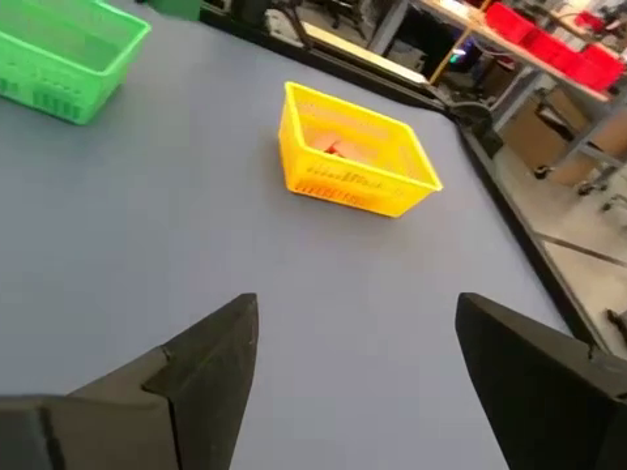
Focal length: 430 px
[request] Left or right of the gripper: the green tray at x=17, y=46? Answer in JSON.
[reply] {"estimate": "left"}
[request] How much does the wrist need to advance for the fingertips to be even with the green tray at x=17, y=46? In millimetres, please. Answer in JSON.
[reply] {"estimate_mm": 196}
